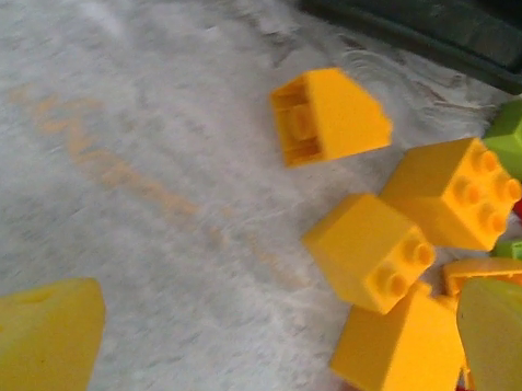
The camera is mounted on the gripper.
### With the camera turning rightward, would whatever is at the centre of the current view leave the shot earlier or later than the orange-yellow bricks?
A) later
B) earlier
B

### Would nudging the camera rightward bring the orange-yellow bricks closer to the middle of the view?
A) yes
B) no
A

